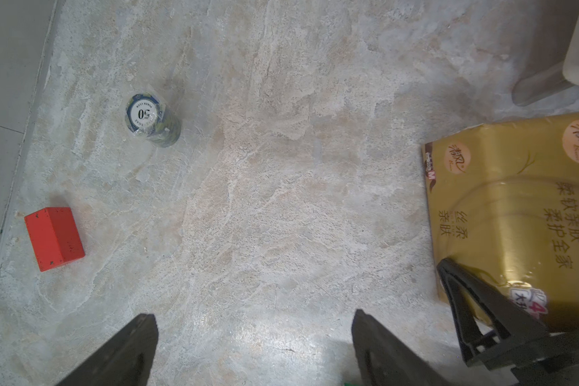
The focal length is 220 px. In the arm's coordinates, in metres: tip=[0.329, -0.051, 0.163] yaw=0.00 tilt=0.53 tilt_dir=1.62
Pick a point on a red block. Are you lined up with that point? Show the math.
Red block: at (50, 224)
Spot straight below the gripper: (260, 251)
Error right in the image ≈ -0.216 m
Error up in the image ≈ 0.029 m
Image right, in the arm's axes = (cos(yaw), sin(yaw)) = (cos(0.00), sin(0.00)) = (1.000, 0.000)
Image up, in the arm's axes = (-sin(yaw), cos(yaw)) = (0.000, 1.000)
Move = error right * image right + error up * image up = -0.216 * (1.000, 0.000) + 0.029 * (0.000, 1.000) = (-0.216, 0.029) m
Goal = tip + move = (0.329, -0.051) + (-0.216, 0.029) = (0.113, -0.022) m
Distance to move = sqrt((-0.216)^2 + 0.029^2) = 0.218 m
Lined up (within 0.02 m)? 0.218 >= 0.02, so no
